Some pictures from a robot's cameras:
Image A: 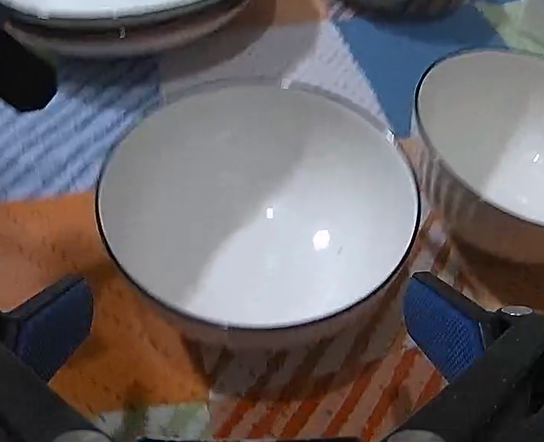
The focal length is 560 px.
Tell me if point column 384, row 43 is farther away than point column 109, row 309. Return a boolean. True
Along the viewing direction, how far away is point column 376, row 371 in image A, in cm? 22.2
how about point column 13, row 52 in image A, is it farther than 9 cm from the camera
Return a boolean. True
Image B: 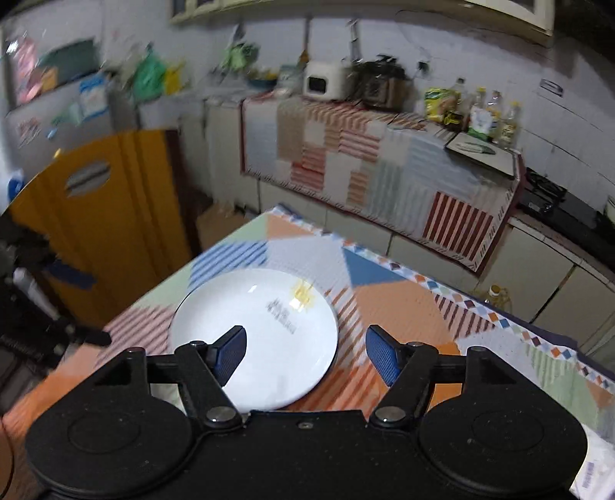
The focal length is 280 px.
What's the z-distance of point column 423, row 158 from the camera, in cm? 96.9
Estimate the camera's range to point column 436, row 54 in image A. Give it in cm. 36.2
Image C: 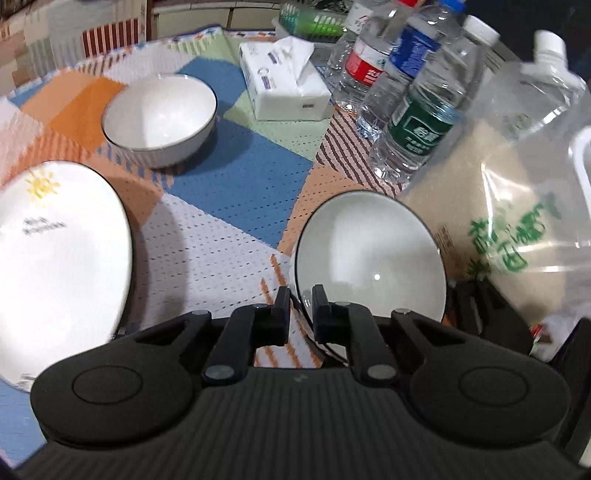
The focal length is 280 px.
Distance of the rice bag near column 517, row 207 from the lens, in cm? 17.5
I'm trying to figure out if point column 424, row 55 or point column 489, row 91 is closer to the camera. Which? point column 489, row 91
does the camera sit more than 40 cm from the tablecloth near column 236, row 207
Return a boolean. False
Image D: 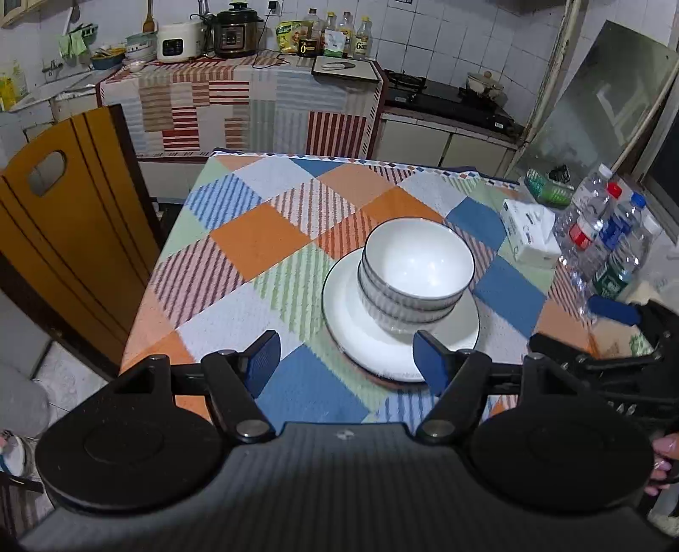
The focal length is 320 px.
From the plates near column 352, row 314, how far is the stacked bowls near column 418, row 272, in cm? 10.1
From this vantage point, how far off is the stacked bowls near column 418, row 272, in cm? 35.5
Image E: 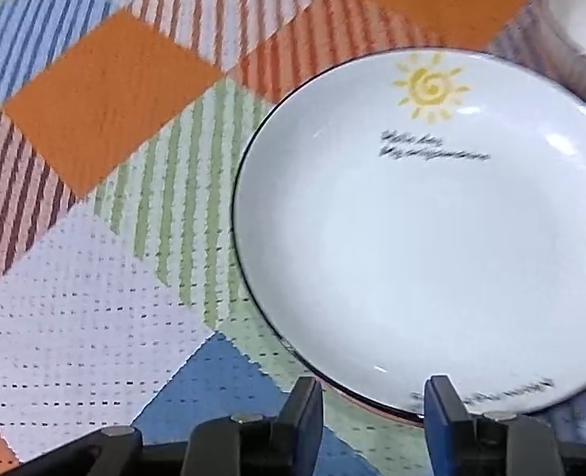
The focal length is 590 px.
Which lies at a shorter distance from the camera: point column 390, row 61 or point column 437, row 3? point column 390, row 61
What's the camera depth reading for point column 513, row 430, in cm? 9.3
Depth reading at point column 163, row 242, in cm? 32.7
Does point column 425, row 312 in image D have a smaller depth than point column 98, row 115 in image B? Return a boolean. True
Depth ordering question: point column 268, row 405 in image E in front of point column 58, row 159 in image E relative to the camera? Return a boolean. True
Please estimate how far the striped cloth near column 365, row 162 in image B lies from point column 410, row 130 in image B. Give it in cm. 23.9
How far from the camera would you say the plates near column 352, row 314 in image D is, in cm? 39.9
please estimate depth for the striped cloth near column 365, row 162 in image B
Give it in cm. 114.0
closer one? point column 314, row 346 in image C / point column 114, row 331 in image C point column 114, row 331 in image C
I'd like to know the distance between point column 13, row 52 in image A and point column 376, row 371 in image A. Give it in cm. 17.7
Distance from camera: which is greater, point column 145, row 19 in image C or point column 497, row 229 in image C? point column 145, row 19 in image C
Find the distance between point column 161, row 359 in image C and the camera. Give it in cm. 6.0
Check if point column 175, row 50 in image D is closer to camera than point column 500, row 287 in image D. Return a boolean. False
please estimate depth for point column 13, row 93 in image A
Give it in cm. 16.0
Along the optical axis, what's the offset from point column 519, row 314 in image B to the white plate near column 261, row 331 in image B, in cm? -65.2
